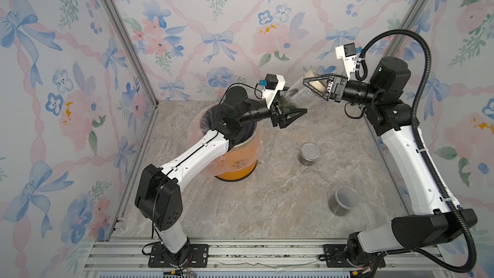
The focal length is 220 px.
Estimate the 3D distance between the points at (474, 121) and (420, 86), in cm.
38.6
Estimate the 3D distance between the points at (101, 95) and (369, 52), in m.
1.180
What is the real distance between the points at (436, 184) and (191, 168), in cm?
49.9
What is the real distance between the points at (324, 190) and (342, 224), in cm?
13.6
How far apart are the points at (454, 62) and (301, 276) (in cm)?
87.3
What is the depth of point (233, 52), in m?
1.035
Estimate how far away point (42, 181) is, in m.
0.567
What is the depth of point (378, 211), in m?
0.858
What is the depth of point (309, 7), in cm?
88.4
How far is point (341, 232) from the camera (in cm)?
81.2
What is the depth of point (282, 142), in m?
1.068
